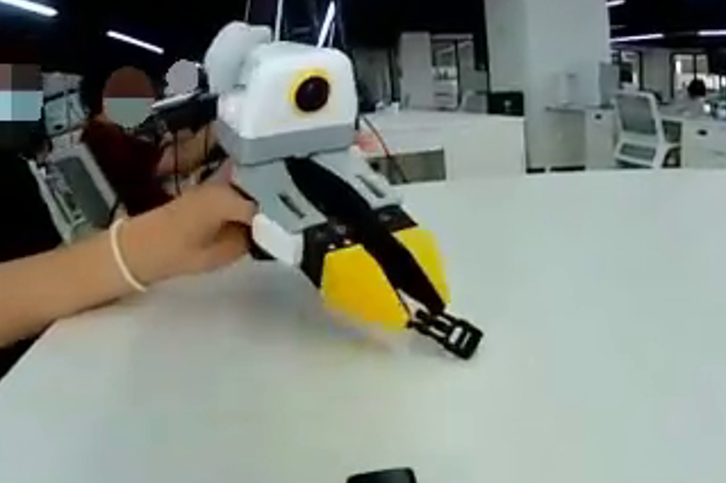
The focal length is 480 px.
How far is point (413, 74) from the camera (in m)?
5.502
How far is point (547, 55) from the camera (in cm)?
413.6
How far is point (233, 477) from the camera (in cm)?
15.0
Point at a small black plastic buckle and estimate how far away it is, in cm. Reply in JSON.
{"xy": [442, 326], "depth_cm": 21.4}
